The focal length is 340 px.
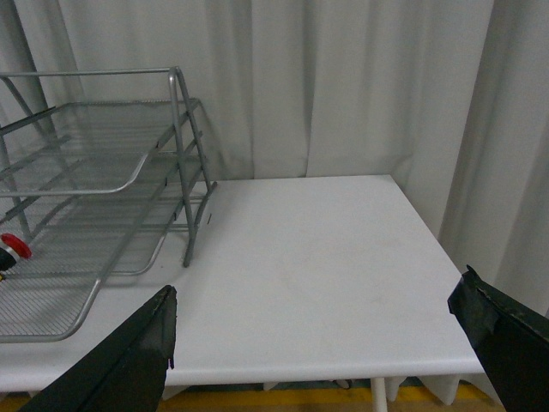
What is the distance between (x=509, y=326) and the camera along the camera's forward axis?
0.258ft

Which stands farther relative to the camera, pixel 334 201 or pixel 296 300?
pixel 334 201

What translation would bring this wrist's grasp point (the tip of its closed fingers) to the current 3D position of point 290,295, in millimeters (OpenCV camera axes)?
(13, 93, 362)

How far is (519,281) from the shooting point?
2.508 feet

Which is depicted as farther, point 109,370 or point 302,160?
point 302,160

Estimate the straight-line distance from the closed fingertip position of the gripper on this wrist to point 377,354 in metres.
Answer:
0.33

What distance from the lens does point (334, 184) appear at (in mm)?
746

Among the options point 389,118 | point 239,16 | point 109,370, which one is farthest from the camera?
point 389,118

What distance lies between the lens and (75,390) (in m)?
0.06

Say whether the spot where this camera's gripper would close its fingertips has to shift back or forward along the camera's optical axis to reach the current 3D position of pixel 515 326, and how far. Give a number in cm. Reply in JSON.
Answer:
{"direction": "back", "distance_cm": 2.4}

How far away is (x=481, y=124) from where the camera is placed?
2.201 ft

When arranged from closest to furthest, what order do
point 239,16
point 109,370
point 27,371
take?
1. point 109,370
2. point 27,371
3. point 239,16

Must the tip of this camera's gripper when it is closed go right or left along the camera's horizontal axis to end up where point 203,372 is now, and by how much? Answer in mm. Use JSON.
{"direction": "left", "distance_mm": 84}

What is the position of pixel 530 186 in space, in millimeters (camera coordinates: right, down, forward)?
(511, -47, 676)

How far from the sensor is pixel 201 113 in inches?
26.67

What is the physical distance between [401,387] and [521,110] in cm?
71.8

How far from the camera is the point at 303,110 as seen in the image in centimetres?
69.2

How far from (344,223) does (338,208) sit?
0.06 metres

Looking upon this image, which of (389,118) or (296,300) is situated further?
(389,118)

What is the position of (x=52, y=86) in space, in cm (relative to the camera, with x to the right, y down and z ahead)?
(-40.0, -22.3, 60.9)

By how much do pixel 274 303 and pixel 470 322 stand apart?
372 mm

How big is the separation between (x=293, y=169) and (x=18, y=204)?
0.52 metres

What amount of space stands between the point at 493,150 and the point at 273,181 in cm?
45.3

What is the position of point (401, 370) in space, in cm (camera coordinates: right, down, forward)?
(13.5, 17.1, 36.3)

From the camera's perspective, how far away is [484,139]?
0.69 meters

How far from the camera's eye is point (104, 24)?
23.04 inches

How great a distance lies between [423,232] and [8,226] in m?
0.71
